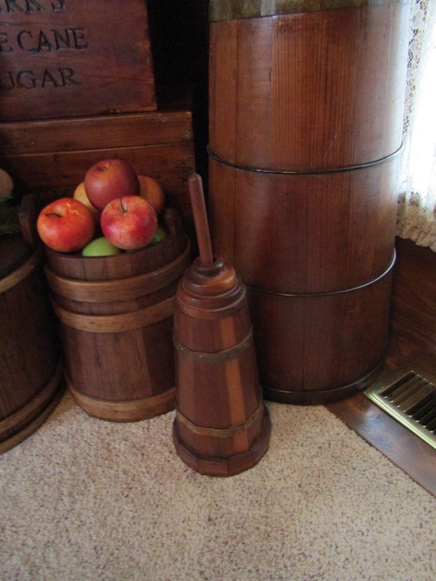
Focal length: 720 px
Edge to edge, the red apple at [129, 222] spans 73 millimeters.
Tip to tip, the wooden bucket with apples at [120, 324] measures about 291 millimeters.
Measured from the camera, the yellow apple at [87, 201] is 1006 millimeters away.
